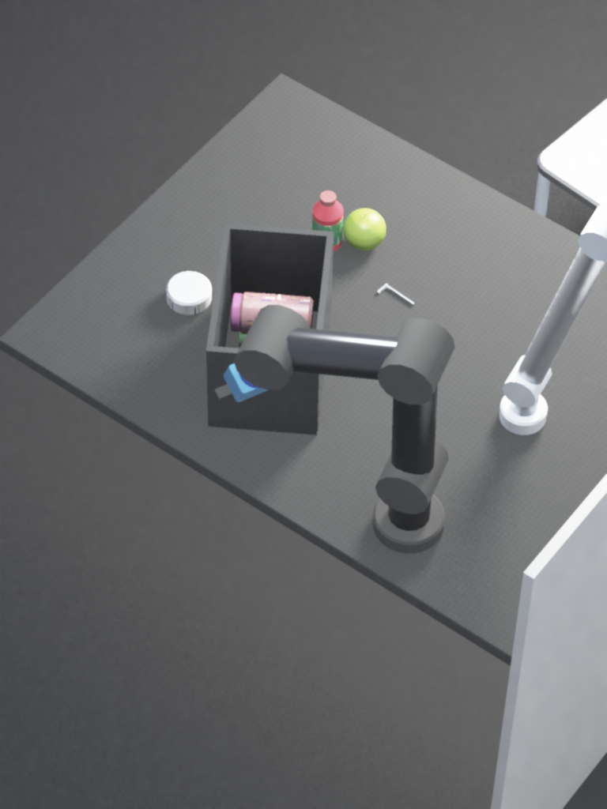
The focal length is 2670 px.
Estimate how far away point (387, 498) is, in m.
4.598
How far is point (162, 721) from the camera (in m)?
5.486
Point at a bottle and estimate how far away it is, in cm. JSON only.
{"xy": [329, 216], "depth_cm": 504.5}
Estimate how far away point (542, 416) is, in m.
4.840
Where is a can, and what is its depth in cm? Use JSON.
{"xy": [188, 293], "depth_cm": 500.6}
